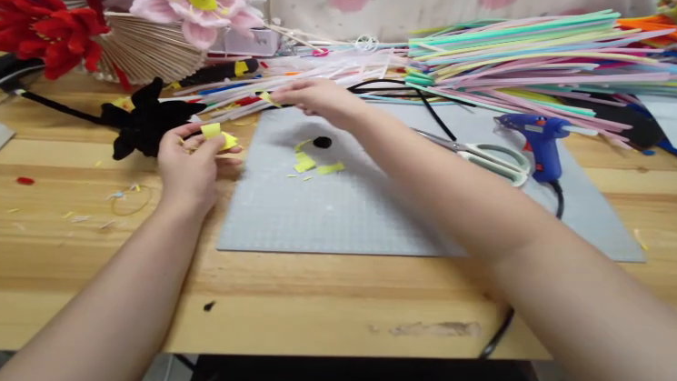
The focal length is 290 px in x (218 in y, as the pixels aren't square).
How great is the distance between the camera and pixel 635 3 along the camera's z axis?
413 mm

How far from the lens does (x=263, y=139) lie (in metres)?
0.382

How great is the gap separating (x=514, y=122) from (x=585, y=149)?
0.462 ft

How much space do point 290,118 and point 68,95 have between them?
36.8 cm

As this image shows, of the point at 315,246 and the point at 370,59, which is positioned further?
the point at 370,59

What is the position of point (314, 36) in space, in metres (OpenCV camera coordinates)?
(-0.047, -0.400, 0.491)

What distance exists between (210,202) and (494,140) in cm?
39.0

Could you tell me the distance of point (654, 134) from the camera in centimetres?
43.4

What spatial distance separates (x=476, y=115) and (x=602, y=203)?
21.5cm

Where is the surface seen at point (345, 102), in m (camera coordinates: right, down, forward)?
(0.007, -0.118, 0.274)

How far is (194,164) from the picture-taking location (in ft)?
0.916

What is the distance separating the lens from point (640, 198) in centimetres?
39.1

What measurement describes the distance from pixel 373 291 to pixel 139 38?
1.586 feet

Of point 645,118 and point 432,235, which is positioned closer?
point 432,235

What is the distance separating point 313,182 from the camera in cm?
35.5

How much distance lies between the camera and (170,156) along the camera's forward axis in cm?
28.4

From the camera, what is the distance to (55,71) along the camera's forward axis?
29.5 cm

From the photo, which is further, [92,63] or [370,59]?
[370,59]

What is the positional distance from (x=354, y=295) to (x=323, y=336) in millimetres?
45

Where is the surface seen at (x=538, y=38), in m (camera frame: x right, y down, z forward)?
(0.311, -0.306, 0.383)

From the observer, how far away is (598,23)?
14.35 inches
